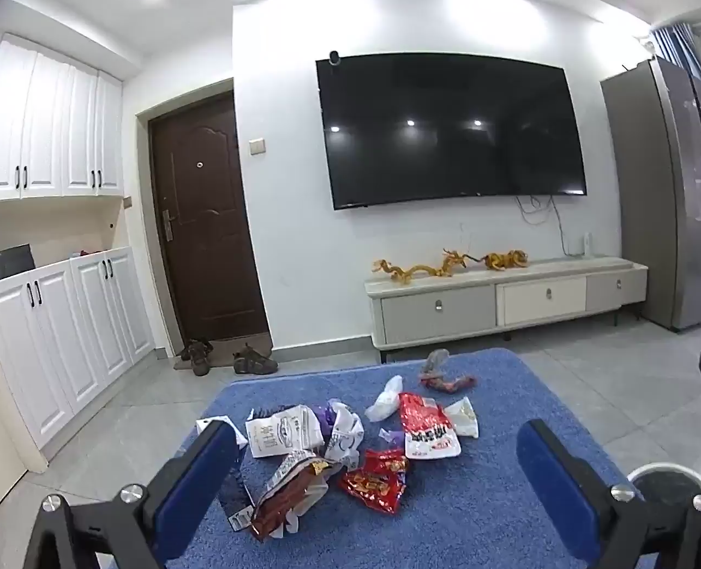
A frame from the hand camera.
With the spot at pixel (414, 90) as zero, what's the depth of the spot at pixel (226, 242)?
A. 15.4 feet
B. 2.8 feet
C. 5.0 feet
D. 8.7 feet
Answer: B
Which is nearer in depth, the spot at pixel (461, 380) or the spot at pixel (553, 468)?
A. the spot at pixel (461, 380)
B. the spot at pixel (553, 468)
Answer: B
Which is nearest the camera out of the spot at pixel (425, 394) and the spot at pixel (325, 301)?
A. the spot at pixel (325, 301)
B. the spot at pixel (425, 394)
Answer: B
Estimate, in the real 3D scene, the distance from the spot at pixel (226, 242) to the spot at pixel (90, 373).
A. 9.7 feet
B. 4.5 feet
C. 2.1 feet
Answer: B
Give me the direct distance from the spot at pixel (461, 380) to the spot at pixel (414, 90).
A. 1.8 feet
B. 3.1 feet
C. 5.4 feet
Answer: C
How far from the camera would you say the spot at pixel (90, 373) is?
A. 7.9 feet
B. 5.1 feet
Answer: B
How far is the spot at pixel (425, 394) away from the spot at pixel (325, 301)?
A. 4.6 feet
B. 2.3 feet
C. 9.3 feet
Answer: A
